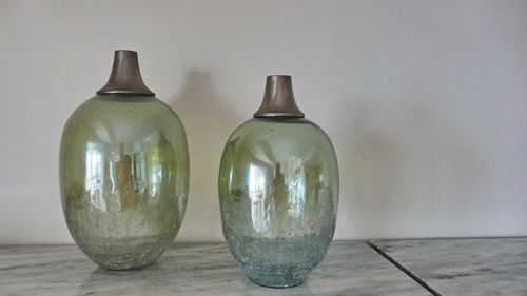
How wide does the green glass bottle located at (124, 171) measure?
8.3 inches
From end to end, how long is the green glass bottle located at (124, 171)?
13.9 inches
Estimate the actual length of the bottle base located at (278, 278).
3.7 inches
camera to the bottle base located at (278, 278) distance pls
44.7 inches
